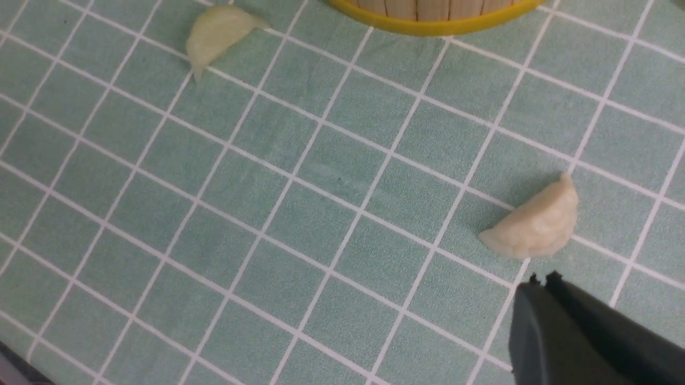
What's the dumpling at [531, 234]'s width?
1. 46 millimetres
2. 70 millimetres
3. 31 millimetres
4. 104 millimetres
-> 3.
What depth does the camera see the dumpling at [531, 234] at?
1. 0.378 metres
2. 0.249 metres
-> 2.
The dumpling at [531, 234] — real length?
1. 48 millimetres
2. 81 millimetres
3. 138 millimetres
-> 1.
